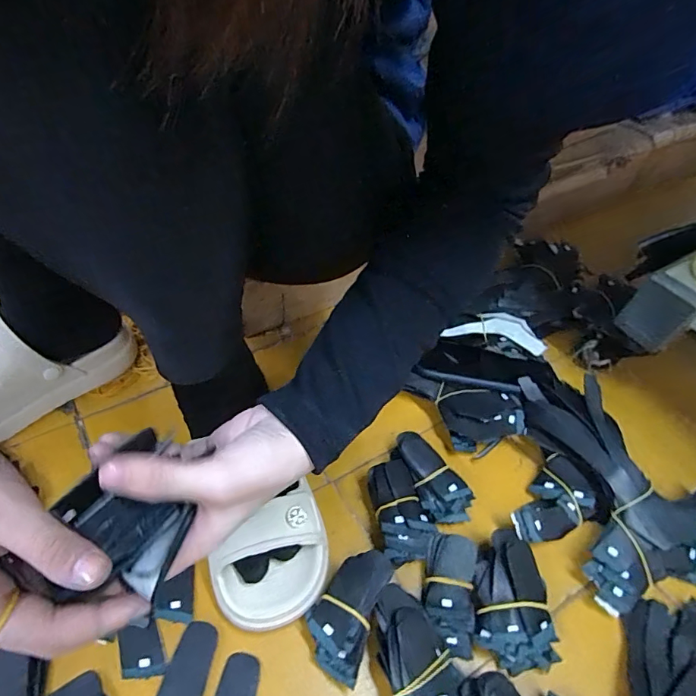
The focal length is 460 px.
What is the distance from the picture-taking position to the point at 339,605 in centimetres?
35.8

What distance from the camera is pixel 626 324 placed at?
54.6cm

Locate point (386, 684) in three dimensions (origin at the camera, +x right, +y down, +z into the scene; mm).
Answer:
(30, 269, 348)

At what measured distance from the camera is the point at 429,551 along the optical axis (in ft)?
1.34

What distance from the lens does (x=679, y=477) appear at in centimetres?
50.6

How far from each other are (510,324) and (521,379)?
0.241ft

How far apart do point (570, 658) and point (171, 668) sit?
32.3cm

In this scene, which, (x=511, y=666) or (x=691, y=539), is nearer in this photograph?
(x=511, y=666)

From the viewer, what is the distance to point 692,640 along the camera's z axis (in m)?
0.39

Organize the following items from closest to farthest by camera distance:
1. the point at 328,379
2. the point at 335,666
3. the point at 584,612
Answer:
the point at 328,379
the point at 335,666
the point at 584,612

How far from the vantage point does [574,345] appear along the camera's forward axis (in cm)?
60.9

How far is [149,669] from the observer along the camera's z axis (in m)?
0.33

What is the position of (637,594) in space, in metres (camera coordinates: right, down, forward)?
(0.246, 0.216, 0.410)

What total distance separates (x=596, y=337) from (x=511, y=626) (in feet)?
1.15

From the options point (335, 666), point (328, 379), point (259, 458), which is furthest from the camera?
point (335, 666)

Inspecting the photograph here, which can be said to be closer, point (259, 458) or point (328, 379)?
point (259, 458)

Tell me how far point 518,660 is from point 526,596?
4.8 centimetres

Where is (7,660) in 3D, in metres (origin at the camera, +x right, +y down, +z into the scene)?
(-0.263, 0.242, 0.308)

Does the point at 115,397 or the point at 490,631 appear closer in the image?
the point at 490,631

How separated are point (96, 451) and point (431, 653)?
294 millimetres

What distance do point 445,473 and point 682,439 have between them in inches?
10.94

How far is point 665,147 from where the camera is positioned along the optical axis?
809 mm

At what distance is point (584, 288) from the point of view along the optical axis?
673 millimetres
